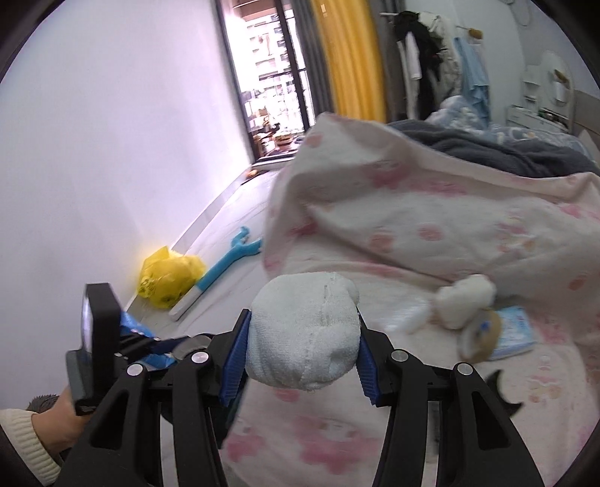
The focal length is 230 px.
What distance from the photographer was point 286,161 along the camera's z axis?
2.144 m

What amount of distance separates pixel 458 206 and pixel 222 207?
1.699m

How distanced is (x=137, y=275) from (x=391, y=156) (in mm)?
1144

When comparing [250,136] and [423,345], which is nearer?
[423,345]

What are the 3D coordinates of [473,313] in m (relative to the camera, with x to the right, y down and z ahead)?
(0.170, 0.059, 0.173)

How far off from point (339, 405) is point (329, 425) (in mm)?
19

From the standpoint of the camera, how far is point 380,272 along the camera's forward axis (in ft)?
0.893

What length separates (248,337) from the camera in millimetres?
102

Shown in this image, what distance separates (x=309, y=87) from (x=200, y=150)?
3.210ft

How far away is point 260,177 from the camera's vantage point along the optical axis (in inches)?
82.31

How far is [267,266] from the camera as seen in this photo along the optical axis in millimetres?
459

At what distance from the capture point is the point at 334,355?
0.086 meters

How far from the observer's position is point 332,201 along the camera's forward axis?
33.2 centimetres

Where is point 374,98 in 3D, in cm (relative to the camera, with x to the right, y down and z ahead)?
(59.9, -123.4, 147.2)

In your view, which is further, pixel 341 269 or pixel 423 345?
pixel 341 269

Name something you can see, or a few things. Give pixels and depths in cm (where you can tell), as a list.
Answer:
- pink flowered cover (337, 437): 13.6 cm
- white crumpled wad (465, 300): 17.4 cm
- flat blue packet (514, 330)
- yellow plastic bag (169, 277): 88.4 cm

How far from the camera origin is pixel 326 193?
12.89 inches

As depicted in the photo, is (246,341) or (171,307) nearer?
(246,341)
